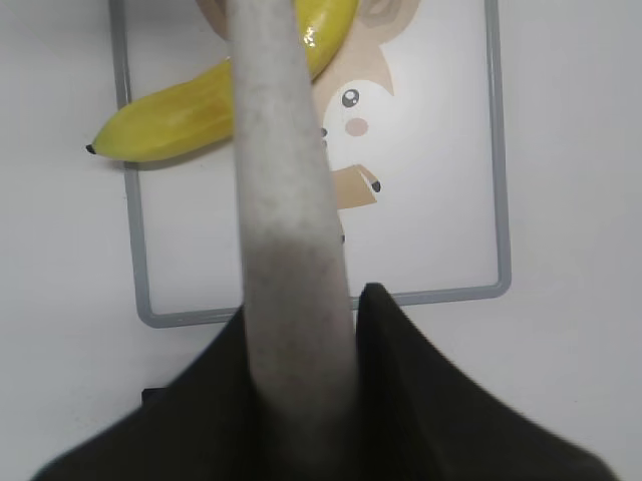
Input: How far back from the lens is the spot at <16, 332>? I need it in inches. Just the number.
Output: 12
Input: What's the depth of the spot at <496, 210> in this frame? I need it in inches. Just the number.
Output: 11
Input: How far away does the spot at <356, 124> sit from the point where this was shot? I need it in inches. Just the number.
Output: 11
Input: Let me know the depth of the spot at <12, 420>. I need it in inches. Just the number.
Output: 12
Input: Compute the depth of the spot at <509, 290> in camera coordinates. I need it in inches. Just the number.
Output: 12
